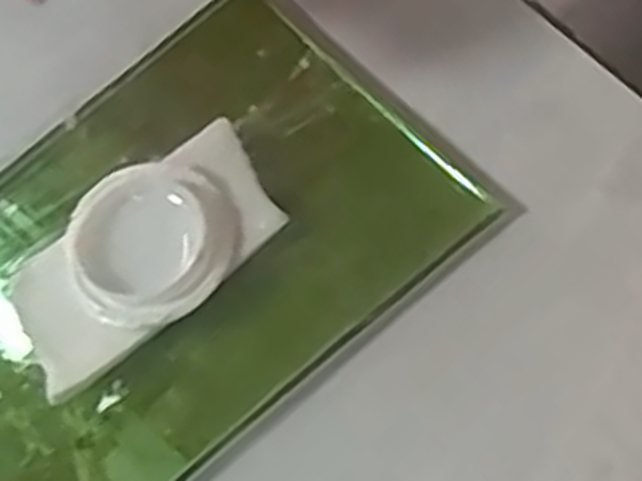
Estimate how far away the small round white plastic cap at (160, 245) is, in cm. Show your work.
Edge pixels: (62, 241), (238, 241)
Physical size ≈ 2.9 cm
Apparent size = 238 − 62 = 176 px
Focal length ≈ 1020 px
Distance from the camera = focal length × physical size ÷ apparent size = 1020 × 2.9 ÷ 176 = 16.8 cm
